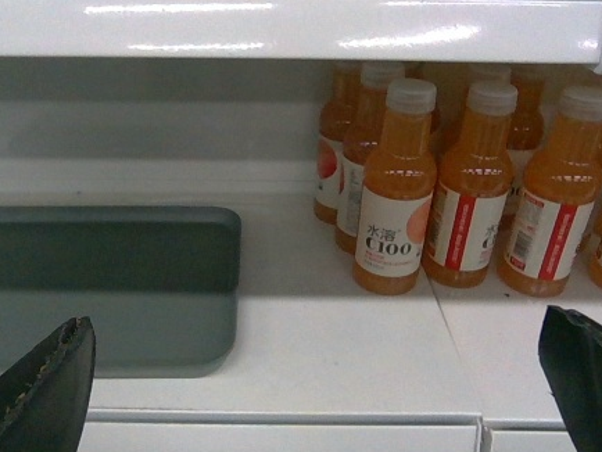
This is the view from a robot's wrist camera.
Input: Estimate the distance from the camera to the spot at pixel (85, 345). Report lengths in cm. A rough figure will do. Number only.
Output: 10
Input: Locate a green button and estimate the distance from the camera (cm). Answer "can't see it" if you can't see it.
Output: can't see it
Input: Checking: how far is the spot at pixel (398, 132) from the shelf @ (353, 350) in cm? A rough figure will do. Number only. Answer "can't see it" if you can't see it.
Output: 19
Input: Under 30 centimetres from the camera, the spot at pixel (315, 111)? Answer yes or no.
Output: no
